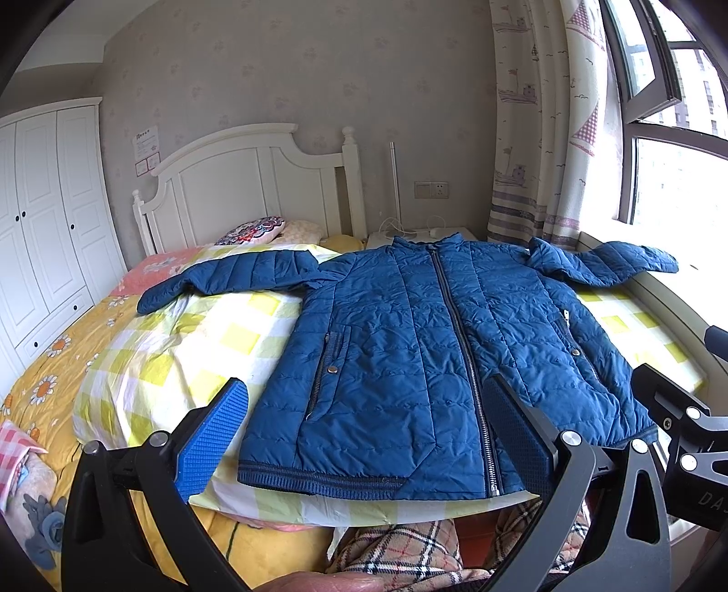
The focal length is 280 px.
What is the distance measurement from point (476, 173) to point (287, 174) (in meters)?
0.963

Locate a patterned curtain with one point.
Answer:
[541,136]

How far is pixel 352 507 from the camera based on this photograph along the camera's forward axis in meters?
0.223

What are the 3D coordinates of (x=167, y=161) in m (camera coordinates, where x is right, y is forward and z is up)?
(-1.195, 1.223, 0.842)

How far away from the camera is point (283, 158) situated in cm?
124.4

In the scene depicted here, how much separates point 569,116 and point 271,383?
3.132ft

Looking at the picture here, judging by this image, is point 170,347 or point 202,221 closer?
point 170,347

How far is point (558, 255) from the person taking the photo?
539 mm

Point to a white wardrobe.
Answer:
(45, 217)

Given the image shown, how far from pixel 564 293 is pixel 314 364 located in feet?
1.519

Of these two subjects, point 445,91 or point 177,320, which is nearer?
point 177,320

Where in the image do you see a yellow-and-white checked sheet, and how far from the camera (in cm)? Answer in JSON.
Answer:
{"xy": [181, 345], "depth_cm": 37.5}

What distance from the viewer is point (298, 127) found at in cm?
119.4

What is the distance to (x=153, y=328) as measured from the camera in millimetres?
421

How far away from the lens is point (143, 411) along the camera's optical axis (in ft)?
0.936

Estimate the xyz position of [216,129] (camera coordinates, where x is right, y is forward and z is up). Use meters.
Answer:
(-0.839, 1.194, 0.964)

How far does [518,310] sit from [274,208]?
1316 mm

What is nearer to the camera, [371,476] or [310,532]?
[371,476]

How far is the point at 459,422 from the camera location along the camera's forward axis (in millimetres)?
253

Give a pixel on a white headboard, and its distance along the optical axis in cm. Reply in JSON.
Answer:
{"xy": [254, 181], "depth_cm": 131.0}

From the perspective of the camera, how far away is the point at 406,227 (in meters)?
1.426
